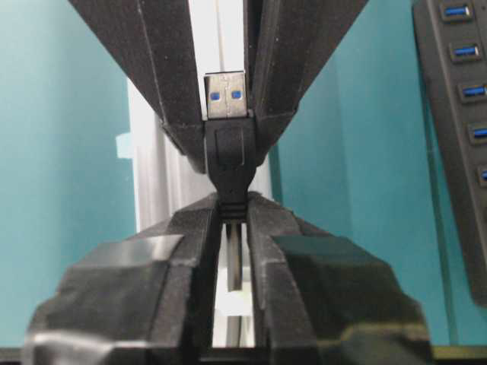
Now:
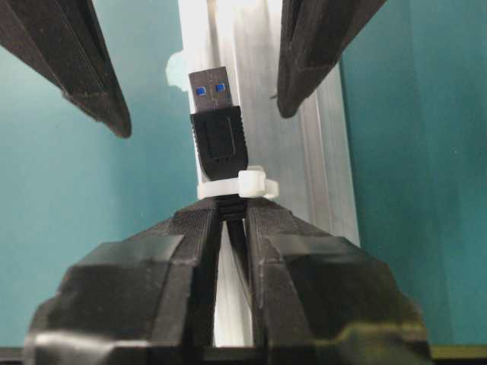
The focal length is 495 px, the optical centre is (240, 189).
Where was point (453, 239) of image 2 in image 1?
[354, 124]
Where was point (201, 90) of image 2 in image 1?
moved
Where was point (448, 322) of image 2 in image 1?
[348, 195]
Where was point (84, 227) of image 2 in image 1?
[29, 94]
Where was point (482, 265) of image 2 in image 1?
[378, 148]
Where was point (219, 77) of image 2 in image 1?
moved
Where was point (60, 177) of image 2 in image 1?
[11, 51]
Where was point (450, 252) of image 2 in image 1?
[350, 135]
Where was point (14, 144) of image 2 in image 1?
out of view
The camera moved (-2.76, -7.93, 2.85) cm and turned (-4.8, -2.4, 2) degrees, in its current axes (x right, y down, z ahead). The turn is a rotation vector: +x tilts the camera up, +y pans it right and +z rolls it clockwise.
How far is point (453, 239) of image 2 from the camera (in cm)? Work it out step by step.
Match in image 1: (354, 124)
Lens distortion: small
Without the rotation = (354, 124) rotated by (4.8, 2.4, -2) degrees = (375, 76)
Shift in y = 76 - 239 = -163 px
Pixels from centre = 76 - 189 = -113 px
Depth = (focal length * move down - pixels from centre * move ahead) / shift = (495 * (-7.93) - (-113) * 2.85) / (-163) = (-3925.35 - (-322.05)) / (-163) = -3603.3 / (-163) = 22.1 cm
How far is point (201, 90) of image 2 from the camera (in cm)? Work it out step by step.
Match in image 1: it moved, so can't triangulate
Depth ≈ 15.4 cm
